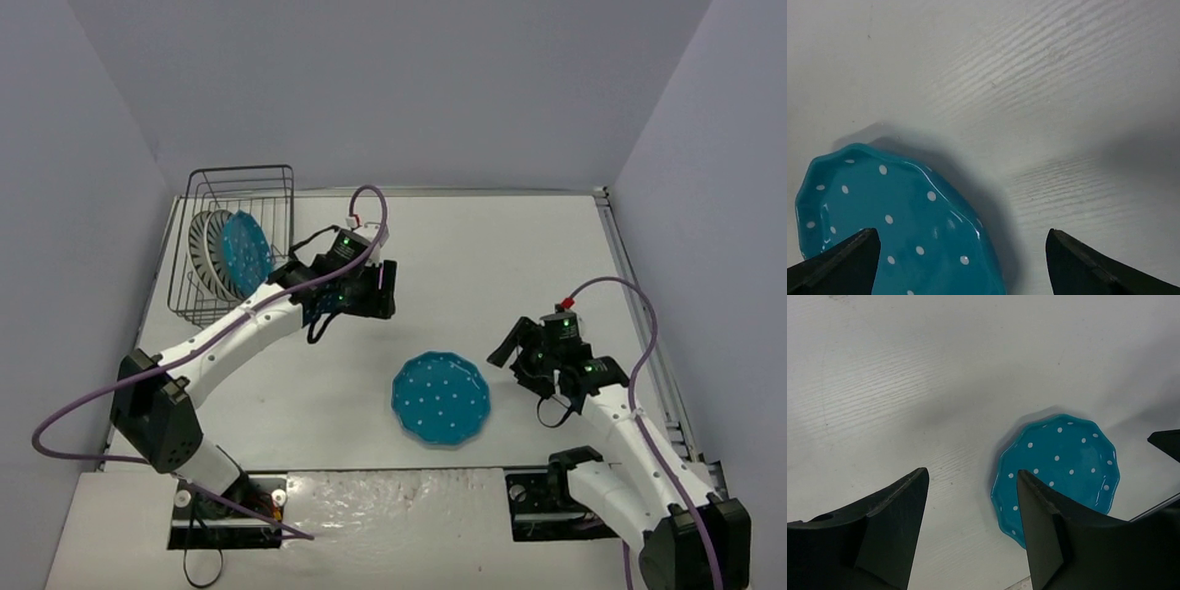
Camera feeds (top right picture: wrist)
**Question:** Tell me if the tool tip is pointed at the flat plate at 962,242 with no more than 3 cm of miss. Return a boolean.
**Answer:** false

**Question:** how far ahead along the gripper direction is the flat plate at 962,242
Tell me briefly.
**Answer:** Looks like 4.1 cm.

